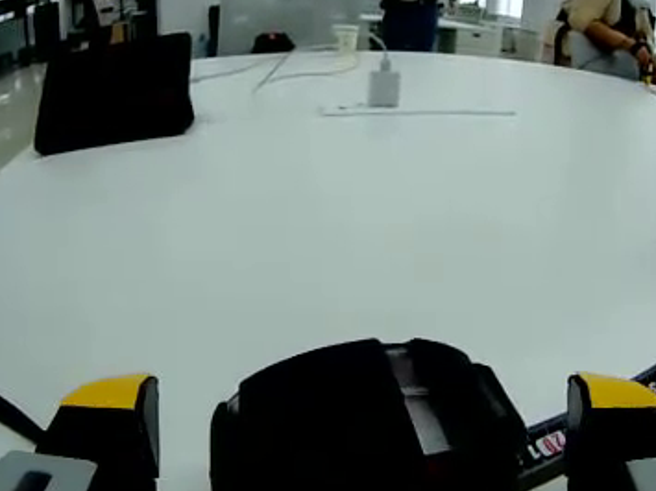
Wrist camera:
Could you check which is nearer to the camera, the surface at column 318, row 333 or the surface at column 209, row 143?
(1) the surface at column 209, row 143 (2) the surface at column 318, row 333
(2) the surface at column 318, row 333
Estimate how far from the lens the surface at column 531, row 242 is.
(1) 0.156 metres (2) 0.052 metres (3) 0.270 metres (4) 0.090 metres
(3) 0.270 metres
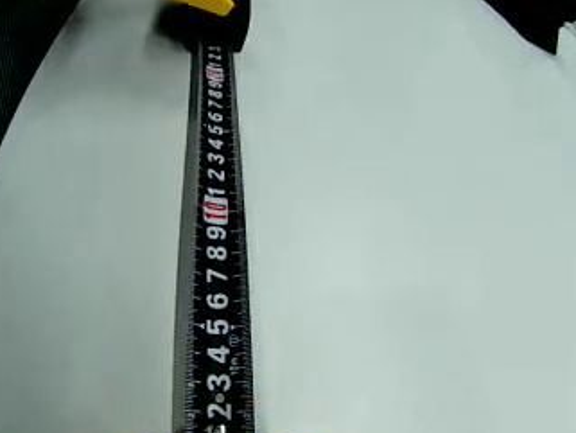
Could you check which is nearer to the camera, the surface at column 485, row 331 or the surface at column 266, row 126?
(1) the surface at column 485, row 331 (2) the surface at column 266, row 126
(1) the surface at column 485, row 331
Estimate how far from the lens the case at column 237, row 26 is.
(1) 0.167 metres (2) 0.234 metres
(2) 0.234 metres
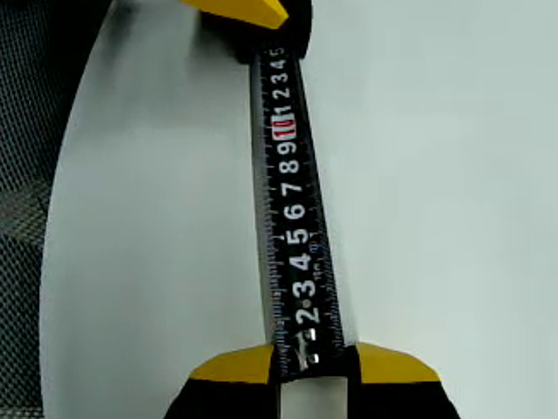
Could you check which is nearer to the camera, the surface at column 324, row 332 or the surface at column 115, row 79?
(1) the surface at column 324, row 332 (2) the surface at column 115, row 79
(1) the surface at column 324, row 332
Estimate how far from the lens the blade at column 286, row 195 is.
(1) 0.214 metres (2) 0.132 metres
(2) 0.132 metres
